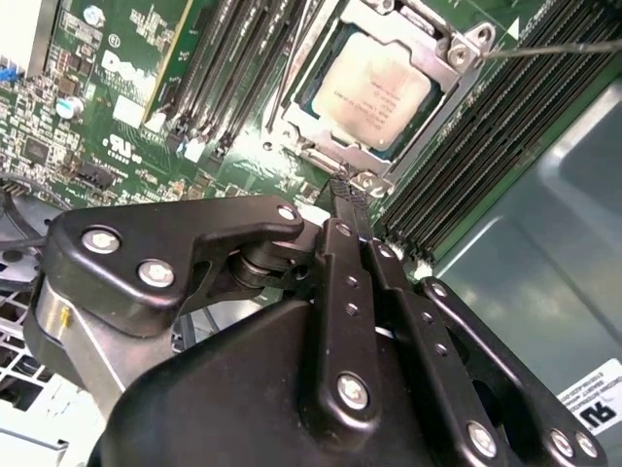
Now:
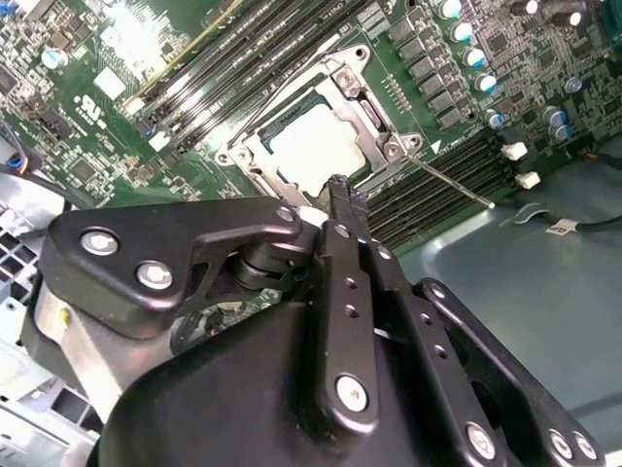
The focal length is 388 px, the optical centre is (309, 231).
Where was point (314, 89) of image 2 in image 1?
[339, 20]
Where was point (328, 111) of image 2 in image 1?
[366, 39]
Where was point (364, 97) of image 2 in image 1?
[403, 4]
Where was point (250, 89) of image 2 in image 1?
[269, 54]
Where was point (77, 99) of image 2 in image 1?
[105, 142]
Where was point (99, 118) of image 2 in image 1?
[132, 153]
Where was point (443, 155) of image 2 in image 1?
[528, 36]
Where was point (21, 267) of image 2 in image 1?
hidden
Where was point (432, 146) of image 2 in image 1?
[510, 31]
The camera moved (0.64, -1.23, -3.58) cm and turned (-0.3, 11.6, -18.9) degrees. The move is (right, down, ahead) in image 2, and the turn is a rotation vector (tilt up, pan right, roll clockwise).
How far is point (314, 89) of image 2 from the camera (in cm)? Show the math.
Same point in image 1: (339, 20)
Lens distortion: small
With the camera's turn undone = (339, 20) rotated by (0.3, -11.6, 18.9) degrees = (328, 28)
Parallax in y = 28 - 89 = -61 px
Pixels from centre = 28 - 231 = -203 px
Depth = (focal length * move down - pixels from centre * move ahead) / parallax = (388 * (-1.23) - (-203) * (-3.58)) / (-61) = (-477.24 - 726.74) / (-61) = -1203.98 / (-61) = 19.7 cm
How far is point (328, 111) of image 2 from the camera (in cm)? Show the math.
Same point in image 1: (366, 39)
Lens distortion: small
With the camera's turn undone = (366, 39) rotated by (0.3, -11.6, 18.9) degrees = (347, 57)
Parallax in y = 57 - 111 = -54 px
Pixels from centre = 57 - 231 = -174 px
Depth = (focal length * move down - pixels from centre * move ahead) / parallax = (388 * (-1.23) - (-174) * (-3.58)) / (-54) = (-477.24 - 622.92) / (-54) = -1100.16 / (-54) = 20.4 cm
